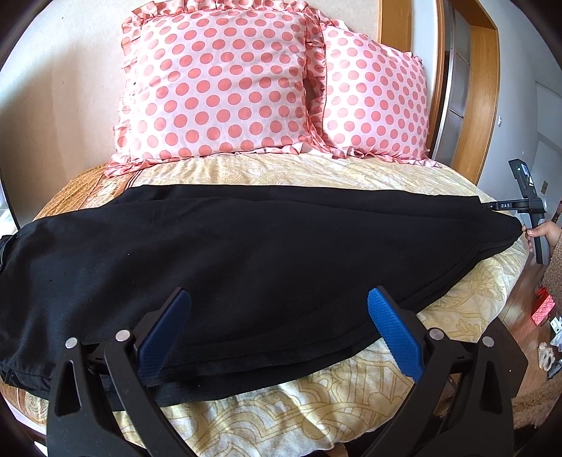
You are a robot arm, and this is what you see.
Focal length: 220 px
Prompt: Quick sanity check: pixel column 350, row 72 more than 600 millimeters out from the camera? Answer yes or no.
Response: no

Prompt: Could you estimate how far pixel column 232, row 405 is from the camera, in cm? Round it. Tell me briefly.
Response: The z-distance from the camera to pixel column 232, row 405 is 9 centimeters.

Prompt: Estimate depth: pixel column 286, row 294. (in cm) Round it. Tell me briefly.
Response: The estimated depth of pixel column 286, row 294 from the camera is 15 centimeters.

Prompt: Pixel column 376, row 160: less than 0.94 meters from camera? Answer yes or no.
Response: yes

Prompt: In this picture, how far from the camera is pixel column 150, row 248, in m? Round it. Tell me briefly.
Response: Pixel column 150, row 248 appears at a camera distance of 0.16 meters.

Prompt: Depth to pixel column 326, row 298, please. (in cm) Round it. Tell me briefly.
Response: The camera is separated from pixel column 326, row 298 by 15 centimeters.

